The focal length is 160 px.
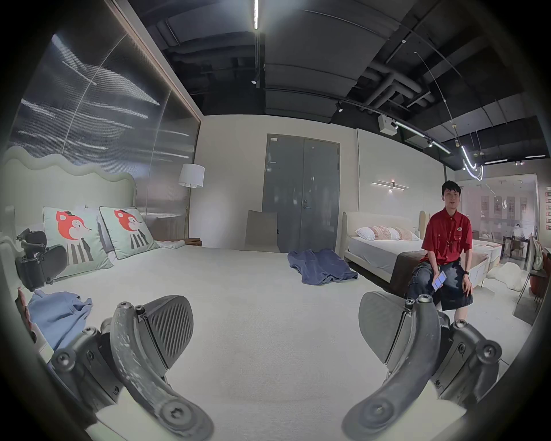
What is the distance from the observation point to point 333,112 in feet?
8.11

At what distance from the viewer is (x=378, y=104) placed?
8.230 feet

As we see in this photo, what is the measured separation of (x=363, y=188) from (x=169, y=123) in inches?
140.82

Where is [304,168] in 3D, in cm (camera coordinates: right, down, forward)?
(53.5, -97.1, 287.7)

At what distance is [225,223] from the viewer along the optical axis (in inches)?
109.77

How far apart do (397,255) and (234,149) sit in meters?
3.01

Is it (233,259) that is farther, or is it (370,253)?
(370,253)

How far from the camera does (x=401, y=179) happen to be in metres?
2.97

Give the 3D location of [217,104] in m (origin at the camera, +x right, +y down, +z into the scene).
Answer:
(-1.197, -2.434, 2.703)

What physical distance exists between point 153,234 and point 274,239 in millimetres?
1574

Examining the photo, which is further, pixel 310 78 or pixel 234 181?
pixel 234 181

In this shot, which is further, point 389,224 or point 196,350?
point 389,224

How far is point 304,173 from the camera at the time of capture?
288.1cm

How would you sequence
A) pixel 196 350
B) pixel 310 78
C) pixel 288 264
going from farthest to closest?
pixel 310 78
pixel 288 264
pixel 196 350

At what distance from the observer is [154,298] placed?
0.43m

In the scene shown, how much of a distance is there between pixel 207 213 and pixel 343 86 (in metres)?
3.06

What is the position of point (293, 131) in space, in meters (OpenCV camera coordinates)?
(0.342, -1.713, 2.827)

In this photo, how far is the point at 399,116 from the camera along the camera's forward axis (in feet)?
9.16

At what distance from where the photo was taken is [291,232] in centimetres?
292.0

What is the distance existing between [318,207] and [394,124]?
217.2cm

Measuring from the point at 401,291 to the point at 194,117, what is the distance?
4045 mm

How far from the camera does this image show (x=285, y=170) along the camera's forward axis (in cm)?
285.7

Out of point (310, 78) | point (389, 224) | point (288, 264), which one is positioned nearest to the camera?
point (288, 264)
